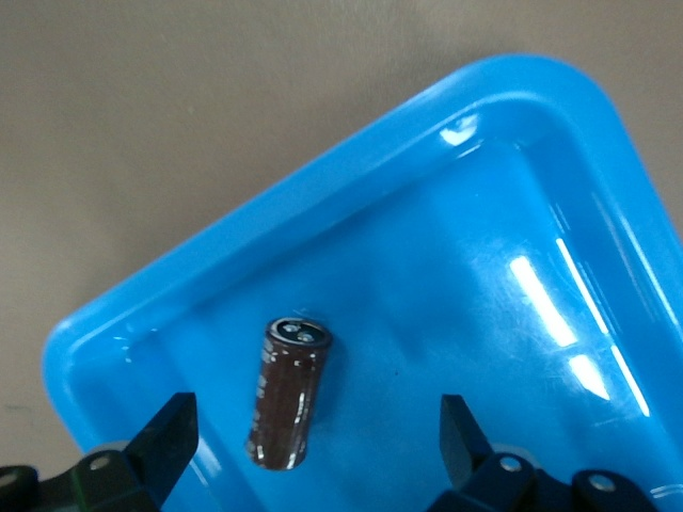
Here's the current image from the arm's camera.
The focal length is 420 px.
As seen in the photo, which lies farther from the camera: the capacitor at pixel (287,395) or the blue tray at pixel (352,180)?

capacitor

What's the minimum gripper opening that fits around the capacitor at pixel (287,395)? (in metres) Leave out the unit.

0.025

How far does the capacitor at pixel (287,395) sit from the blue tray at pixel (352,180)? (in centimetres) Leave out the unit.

9.4

